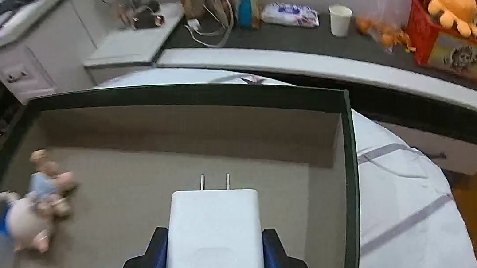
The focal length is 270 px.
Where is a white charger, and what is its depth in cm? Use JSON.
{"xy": [216, 246], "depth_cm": 10.5}
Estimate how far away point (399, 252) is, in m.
0.143
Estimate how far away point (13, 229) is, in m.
0.169
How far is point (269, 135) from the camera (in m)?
0.191
